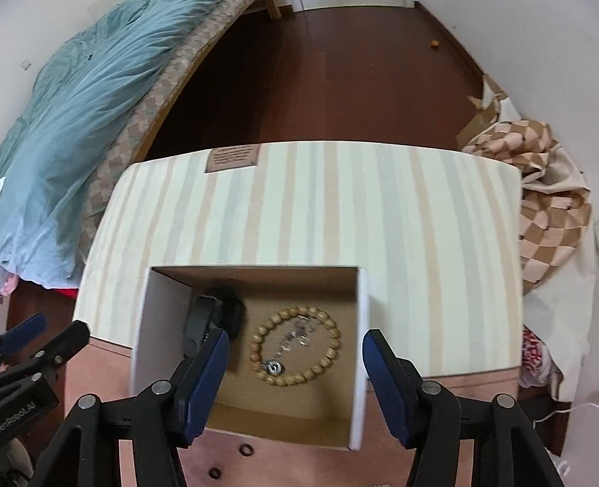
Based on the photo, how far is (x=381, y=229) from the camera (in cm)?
25.3

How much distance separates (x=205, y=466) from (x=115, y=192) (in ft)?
1.375

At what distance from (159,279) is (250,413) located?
0.471ft

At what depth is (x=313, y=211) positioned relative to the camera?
0.906 ft

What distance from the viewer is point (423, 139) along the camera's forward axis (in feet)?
2.735

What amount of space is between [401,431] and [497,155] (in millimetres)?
642

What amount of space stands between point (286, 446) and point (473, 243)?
0.261 meters

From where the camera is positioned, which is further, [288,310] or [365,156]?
[365,156]

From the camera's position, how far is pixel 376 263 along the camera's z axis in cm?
24.2

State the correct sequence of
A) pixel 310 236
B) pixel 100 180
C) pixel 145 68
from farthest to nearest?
pixel 145 68 > pixel 100 180 > pixel 310 236

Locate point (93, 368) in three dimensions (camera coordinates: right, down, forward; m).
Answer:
(-0.281, 0.164, 0.257)

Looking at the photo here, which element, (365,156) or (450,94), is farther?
(450,94)

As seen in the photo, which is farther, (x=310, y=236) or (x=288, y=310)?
(x=310, y=236)

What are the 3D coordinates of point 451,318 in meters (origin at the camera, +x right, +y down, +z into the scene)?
(0.136, 0.064, 0.207)

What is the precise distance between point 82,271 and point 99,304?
146 mm

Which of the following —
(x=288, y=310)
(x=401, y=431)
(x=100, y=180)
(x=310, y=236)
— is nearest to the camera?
(x=401, y=431)

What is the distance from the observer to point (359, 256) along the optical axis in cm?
24.8

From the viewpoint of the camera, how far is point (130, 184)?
0.367m

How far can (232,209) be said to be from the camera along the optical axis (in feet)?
0.979

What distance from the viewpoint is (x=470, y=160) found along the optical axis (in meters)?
0.264

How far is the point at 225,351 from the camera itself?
0.103m

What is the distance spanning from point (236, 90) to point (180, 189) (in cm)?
107.6

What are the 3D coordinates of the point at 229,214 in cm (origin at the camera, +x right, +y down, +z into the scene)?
(-7.8, -3.3, 29.6)
